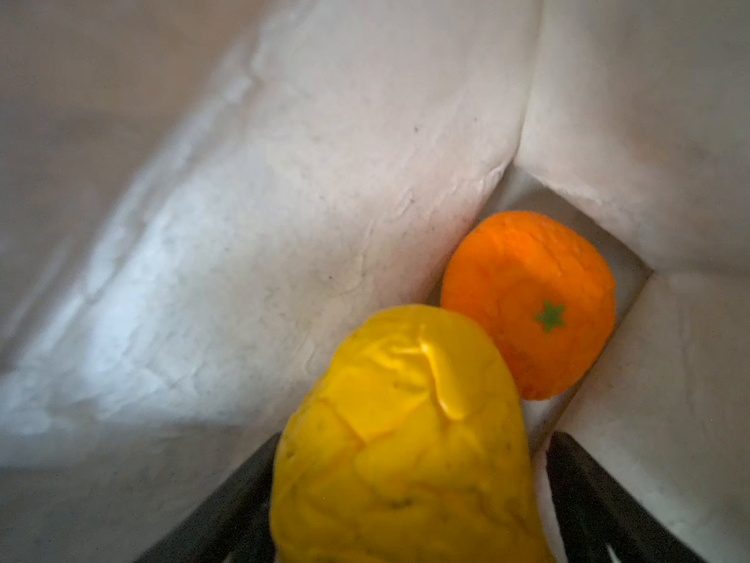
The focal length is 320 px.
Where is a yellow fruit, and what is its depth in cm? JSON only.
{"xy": [403, 460], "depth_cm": 5.8}
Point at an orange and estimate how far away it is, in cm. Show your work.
Pixel: (528, 278)
Edge pixels: (475, 229), (593, 362)
Size in the image = sqrt((593 - 475)**2 + (362 - 229)**2) = 178 px
True size ~ 6.1 cm
Distance = focal length * true size / size in the image = 320 * 6.1 / 178 = 11.0 cm
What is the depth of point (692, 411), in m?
0.12
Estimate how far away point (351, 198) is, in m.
0.08
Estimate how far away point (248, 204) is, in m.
0.07
